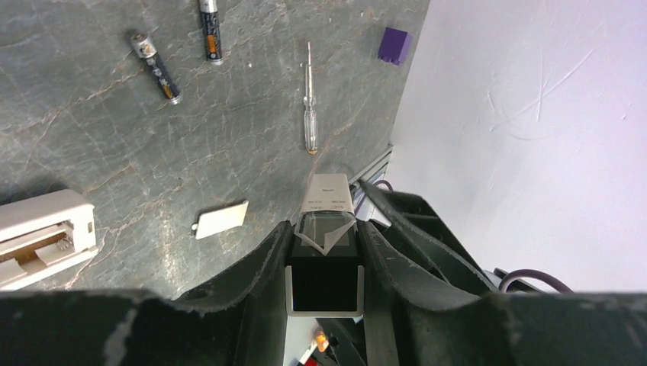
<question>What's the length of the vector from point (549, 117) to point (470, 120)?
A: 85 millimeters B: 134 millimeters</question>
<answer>B</answer>
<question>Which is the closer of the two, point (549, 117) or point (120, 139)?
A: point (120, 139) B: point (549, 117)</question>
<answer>A</answer>
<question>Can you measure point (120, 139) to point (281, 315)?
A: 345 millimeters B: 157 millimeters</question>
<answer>B</answer>
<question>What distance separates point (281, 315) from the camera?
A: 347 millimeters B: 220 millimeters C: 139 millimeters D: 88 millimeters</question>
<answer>D</answer>
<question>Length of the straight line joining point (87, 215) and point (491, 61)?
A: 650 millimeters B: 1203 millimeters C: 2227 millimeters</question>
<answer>A</answer>
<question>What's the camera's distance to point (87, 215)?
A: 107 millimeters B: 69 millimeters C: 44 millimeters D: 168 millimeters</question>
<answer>D</answer>
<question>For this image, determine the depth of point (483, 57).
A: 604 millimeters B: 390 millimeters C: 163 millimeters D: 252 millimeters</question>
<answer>A</answer>
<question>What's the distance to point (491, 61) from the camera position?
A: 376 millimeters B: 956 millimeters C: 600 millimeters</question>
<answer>C</answer>
